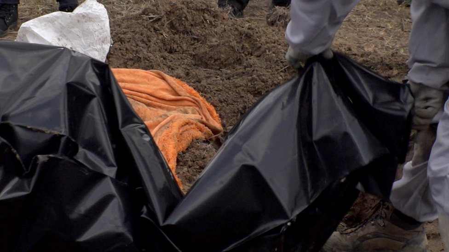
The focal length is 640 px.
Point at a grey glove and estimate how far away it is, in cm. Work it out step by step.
Location: (303, 57)
Edge pixels: (285, 58), (333, 54)
Span in the image = √((333 - 285)² + (58 - 54)²) = 48 px
Real span ≈ 12.3 cm
Depth = focal length · real span / span in the image = 640 · 12.3 / 48 = 164.0 cm
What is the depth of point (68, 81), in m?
1.475
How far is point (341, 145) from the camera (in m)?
1.489
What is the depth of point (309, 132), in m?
1.505
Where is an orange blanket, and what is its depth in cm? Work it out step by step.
Location: (168, 110)
Edge pixels: (115, 68), (208, 138)
Span in the image = √((208 - 115)² + (138 - 68)²) = 116 px
Real span ≈ 40.8 cm
Depth = focal length · real span / span in the image = 640 · 40.8 / 116 = 225.1 cm
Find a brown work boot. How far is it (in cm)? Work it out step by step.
Location: (380, 234)
Edge pixels: (326, 241), (423, 229)
Span in the image = √((423 - 326)² + (241 - 229)²) = 98 px
Real span ≈ 28.6 cm
Depth = focal length · real span / span in the image = 640 · 28.6 / 98 = 186.8 cm
